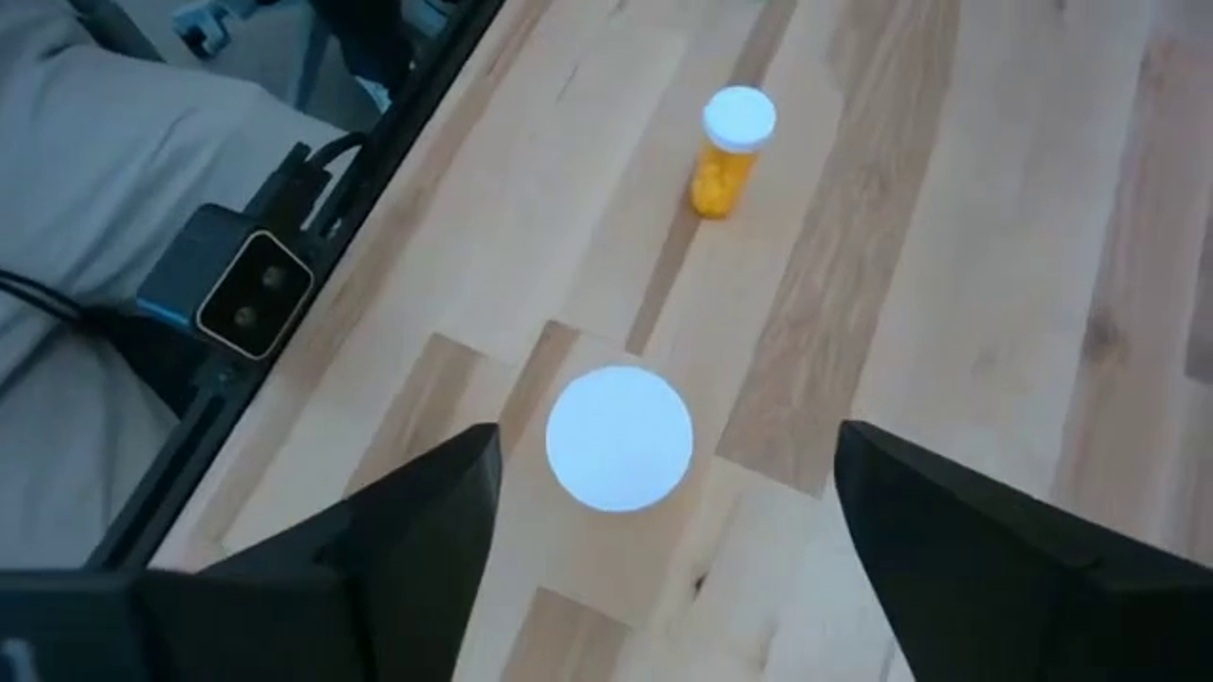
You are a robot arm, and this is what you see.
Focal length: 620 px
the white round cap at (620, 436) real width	4.5 cm
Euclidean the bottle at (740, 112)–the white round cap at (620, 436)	13.2 cm
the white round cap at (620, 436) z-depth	18.9 cm
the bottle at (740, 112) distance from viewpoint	23.2 cm
